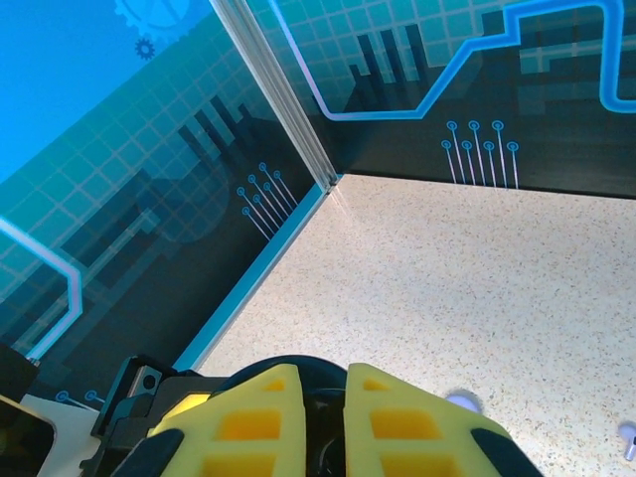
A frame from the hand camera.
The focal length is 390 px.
Input: For this image, determine the depth of pixel (x=475, y=213). Tell me briefly.
Output: Somewhere near 66.0cm.
Input: Can you measure pixel (x=502, y=68) to pixel (x=346, y=283)? Tell me briefly.
Output: 40.1cm or so.
Input: How far is pixel (x=183, y=285) from me, looking through this camera? Tell me briefly.
Output: About 73.6cm from the camera.
Input: Need depth of pixel (x=396, y=357) from the camera. Tell me briefly.
Output: About 55.2cm.
Input: Now find how far pixel (x=370, y=175) is from pixel (x=183, y=285). Tell me briefly.
Output: Straight line: 45.3cm.
Input: Find the real distance, not the image one, between pixel (x=396, y=357) and pixel (x=607, y=212). Tell me briefly.
Output: roughly 37.1cm
Input: Pixel (x=502, y=68) — depth? Tell me briefly.
Output: Roughly 52.2cm.
Input: What's the distance from my viewpoint to pixel (x=607, y=212)? Tell me briefly.
Output: 55.6cm from the camera.
